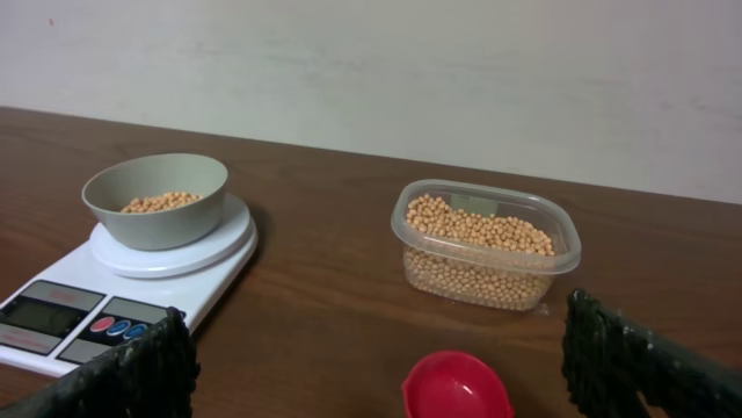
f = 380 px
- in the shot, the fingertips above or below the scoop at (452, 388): above
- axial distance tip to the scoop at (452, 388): 4.3 inches
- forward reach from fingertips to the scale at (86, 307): 6.3 inches
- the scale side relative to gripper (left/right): left
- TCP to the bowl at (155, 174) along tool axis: 11.4 inches
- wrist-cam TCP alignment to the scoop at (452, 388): right: 2.3 inches; down: 5.7 inches
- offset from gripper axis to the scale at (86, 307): left: 8.7 inches; down: 4.8 inches
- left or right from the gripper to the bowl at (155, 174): left
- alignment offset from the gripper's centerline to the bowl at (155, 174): left: 8.6 inches; down: 2.3 inches
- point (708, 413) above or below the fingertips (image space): below
